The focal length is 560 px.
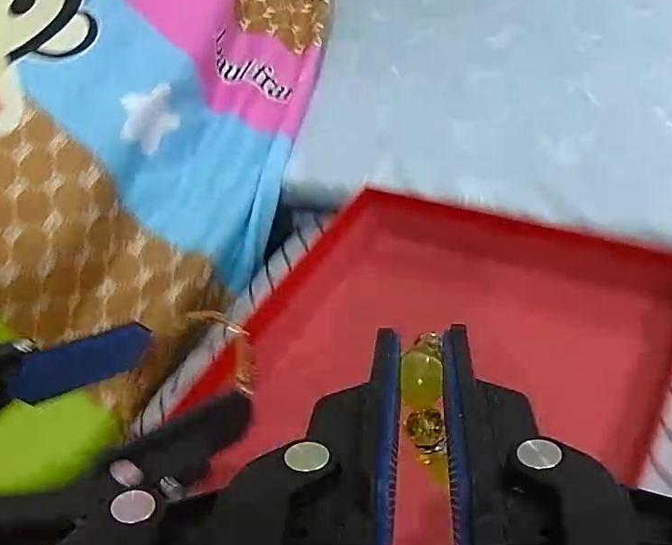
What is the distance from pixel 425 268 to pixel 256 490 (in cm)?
33.0

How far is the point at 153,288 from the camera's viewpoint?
42.7 centimetres

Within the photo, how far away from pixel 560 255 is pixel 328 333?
0.533 ft

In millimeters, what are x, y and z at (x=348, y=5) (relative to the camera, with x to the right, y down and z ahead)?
(9, -353, 693)

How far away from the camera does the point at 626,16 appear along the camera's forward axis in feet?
1.613

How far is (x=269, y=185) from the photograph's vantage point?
46.2cm

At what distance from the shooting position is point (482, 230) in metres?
0.364

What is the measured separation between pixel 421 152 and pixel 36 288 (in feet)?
1.004

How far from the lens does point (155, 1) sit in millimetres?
468

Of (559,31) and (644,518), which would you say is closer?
(644,518)

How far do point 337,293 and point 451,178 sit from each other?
0.115 metres

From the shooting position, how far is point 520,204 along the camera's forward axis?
14.08 inches

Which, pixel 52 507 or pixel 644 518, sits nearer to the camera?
pixel 644 518

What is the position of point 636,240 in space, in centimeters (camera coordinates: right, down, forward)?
(17.3, -1.6, 29.5)

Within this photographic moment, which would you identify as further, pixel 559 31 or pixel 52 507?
pixel 559 31

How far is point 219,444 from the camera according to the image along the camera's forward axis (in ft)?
0.514

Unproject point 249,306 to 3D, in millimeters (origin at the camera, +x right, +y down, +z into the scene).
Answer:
(-65, 26, 420)

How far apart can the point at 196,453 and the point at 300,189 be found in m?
0.335

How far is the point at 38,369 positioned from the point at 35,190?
254 millimetres

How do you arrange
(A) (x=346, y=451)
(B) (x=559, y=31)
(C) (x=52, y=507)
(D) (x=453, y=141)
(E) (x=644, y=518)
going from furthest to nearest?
(B) (x=559, y=31) > (D) (x=453, y=141) > (C) (x=52, y=507) > (A) (x=346, y=451) > (E) (x=644, y=518)

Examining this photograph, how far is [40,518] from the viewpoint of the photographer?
10.3 cm

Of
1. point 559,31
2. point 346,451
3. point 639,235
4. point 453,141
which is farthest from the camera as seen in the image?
point 559,31

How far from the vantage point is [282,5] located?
0.598 m
